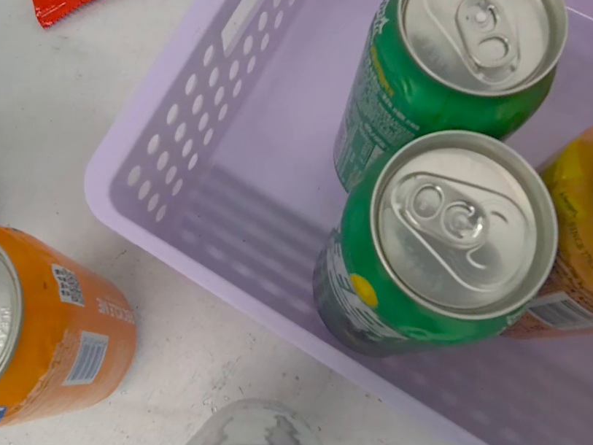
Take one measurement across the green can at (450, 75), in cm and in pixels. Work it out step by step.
Physical size ≈ 6.2 cm
Edges: (364, 48), (539, 104)
Apparent size = √((539 − 364)² + (104 − 48)²) = 184 px
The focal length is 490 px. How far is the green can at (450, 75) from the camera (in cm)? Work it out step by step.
Depth = focal length × physical size ÷ apparent size = 490 × 6.2 ÷ 184 = 16.5 cm
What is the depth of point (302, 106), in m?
0.284
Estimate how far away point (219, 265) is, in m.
0.264
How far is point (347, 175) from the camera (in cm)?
24.9
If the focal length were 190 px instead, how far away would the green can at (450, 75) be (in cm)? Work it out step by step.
Depth = focal length × physical size ÷ apparent size = 190 × 6.2 ÷ 184 = 6.4 cm
